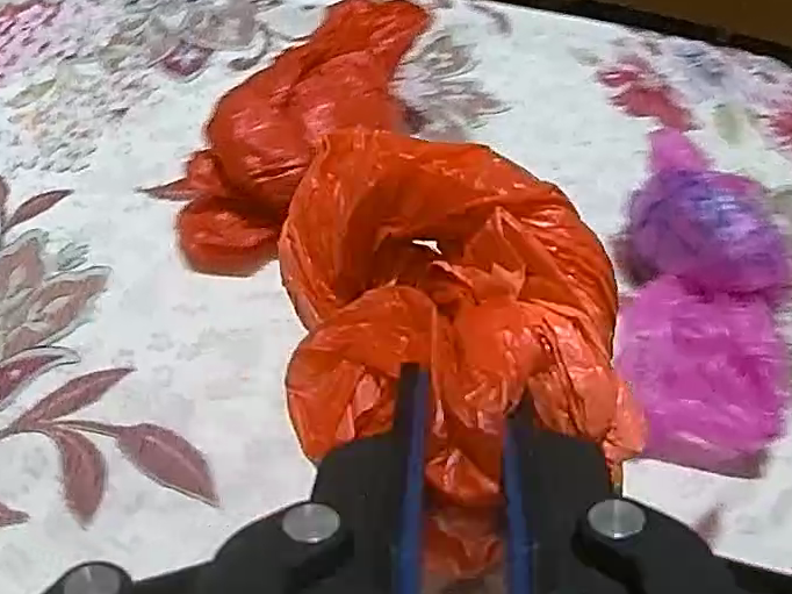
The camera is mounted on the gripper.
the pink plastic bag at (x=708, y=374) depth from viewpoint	202mm
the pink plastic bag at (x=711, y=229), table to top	45mm
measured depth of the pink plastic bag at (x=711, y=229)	232mm
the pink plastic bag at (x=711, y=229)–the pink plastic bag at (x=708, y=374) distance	53mm
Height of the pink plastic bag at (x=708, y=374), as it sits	27mm
